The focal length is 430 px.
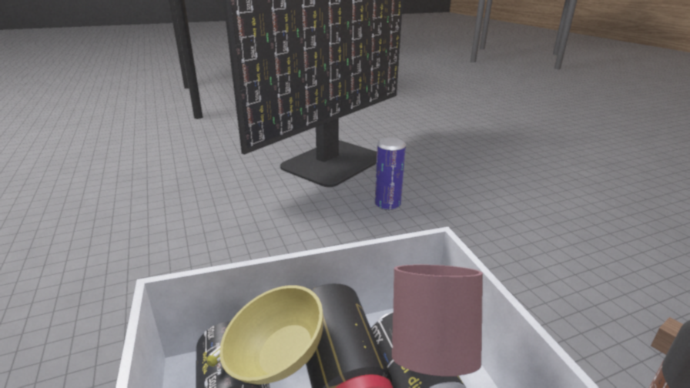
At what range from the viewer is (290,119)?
86.2 centimetres

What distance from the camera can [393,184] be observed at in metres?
0.803

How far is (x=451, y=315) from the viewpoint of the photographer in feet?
1.193

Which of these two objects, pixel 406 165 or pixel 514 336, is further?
pixel 406 165

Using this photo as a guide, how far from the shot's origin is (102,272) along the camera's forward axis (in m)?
0.663

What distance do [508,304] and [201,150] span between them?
34.40 inches

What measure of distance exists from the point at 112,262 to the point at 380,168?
0.481 m

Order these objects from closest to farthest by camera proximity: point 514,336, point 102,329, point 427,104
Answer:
point 514,336 → point 102,329 → point 427,104

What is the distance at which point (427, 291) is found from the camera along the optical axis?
36.8cm

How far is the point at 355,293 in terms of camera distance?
49.3 centimetres

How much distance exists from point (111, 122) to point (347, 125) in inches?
27.86

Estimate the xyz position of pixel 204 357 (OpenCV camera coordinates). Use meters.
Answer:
(-0.145, 0.169, 0.439)

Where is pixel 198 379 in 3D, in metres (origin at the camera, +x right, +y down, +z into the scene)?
(-0.147, 0.186, 0.427)

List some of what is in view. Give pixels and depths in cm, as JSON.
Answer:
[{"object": "bowl", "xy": [272, 336], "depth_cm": 44.7}, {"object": "mug", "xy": [437, 319], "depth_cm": 36.4}, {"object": "monitor", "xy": [312, 75], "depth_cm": 87.2}, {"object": "can", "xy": [390, 173], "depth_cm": 79.1}]

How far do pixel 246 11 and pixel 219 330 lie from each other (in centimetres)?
51.1

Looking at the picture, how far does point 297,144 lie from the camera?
3.717 ft

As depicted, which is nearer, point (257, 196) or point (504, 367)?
point (504, 367)

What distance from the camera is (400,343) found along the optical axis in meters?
0.385
